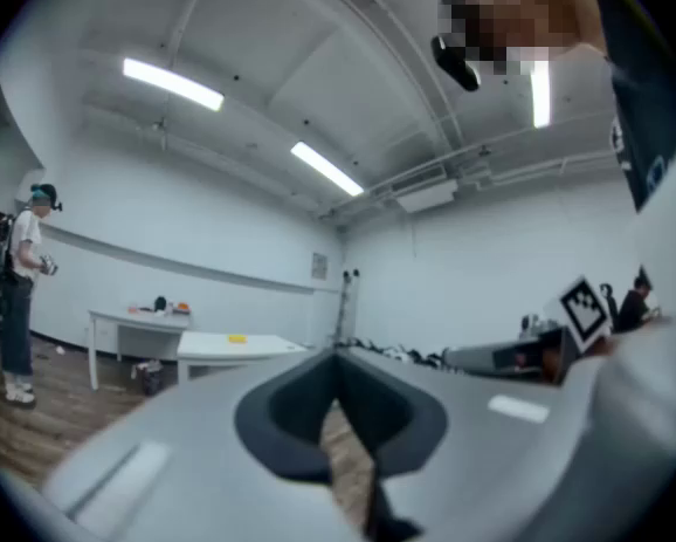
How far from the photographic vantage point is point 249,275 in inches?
104.53

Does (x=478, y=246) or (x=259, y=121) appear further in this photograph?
(x=478, y=246)

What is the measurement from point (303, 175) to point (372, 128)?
4.628 feet

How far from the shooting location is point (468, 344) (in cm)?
218.2

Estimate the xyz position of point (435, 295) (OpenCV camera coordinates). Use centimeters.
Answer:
(159.1, 41.3, 267.8)

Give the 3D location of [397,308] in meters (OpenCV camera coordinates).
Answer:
(1.069, 0.684, 3.098)

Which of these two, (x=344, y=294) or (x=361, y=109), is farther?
(x=344, y=294)

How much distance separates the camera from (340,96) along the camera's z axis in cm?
154.4

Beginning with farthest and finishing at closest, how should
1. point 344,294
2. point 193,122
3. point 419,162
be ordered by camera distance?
point 344,294, point 419,162, point 193,122

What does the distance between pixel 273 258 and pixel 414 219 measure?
272.1cm

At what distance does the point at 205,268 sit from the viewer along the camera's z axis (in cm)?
223.6

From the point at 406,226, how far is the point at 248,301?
124.11 inches

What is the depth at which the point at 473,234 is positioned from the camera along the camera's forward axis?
2395 millimetres

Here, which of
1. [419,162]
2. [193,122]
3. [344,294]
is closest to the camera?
[193,122]

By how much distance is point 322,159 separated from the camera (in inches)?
76.02

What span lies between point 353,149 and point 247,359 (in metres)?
2.88

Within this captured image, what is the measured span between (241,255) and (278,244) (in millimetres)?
722

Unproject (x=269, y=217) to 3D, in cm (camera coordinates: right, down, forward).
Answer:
(-123.8, -96.9, 297.3)

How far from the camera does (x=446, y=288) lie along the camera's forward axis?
2582mm

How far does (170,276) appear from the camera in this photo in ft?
6.13

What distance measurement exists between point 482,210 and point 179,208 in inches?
182.35

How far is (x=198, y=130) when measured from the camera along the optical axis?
167.8cm

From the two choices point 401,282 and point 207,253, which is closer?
point 207,253
